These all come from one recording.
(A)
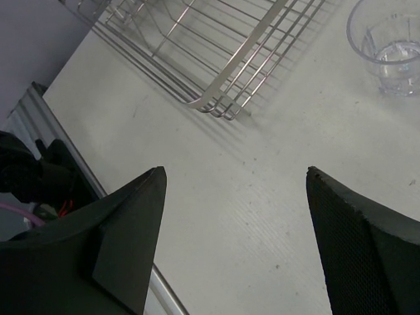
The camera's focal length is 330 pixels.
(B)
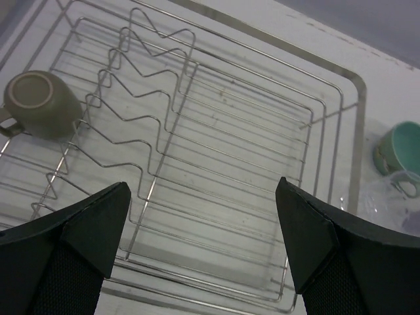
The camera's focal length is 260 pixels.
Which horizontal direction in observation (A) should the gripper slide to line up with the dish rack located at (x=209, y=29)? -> left
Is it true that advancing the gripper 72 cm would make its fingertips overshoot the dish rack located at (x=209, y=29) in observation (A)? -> Yes
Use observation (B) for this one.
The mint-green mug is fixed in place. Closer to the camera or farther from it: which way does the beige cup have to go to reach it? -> farther
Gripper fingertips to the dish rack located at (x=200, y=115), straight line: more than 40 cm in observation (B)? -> No
